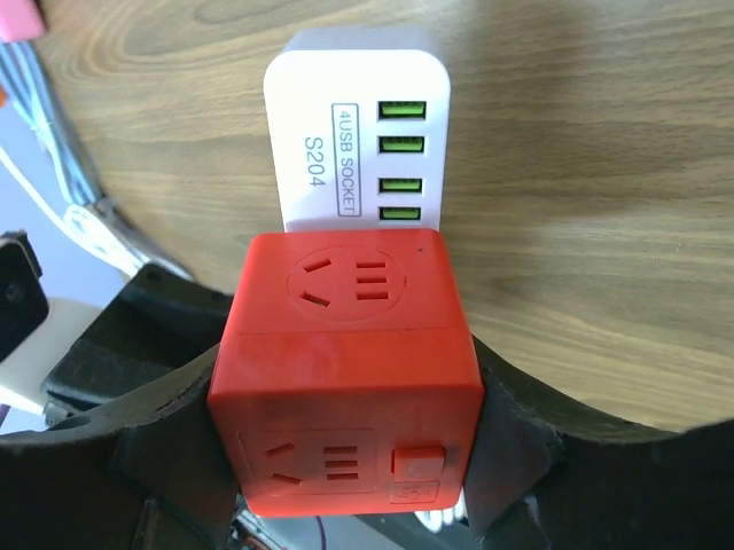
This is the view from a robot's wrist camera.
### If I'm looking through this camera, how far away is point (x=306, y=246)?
12.1 centimetres.

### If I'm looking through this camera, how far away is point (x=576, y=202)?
17.4 centimetres.

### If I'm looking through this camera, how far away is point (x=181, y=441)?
8.6 centimetres.

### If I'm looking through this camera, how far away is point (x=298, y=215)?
12.5 centimetres.

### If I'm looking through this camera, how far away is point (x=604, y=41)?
14.0 centimetres.

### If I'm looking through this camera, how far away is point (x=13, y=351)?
18.4 centimetres.

